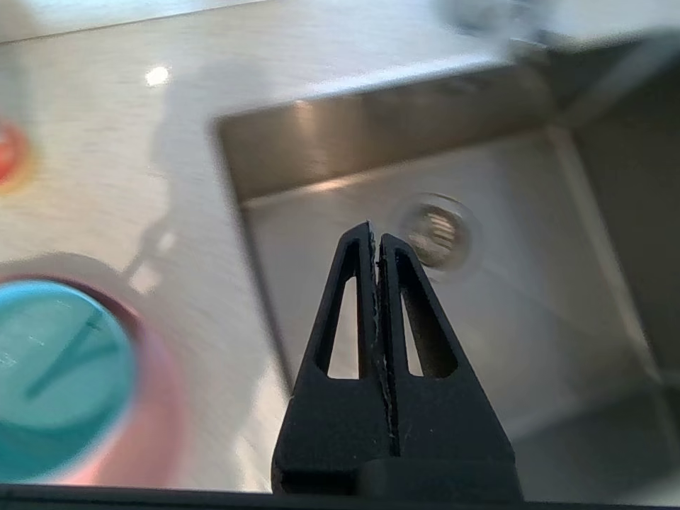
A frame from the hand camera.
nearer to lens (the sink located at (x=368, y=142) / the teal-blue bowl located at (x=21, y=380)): the teal-blue bowl
